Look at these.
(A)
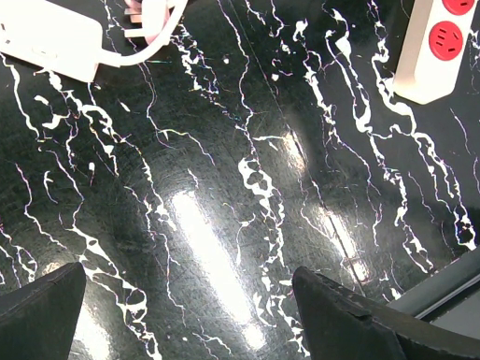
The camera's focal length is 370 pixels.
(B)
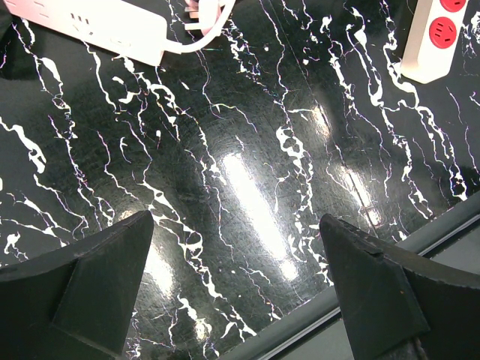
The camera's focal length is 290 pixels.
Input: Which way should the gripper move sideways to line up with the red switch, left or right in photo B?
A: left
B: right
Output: B: right
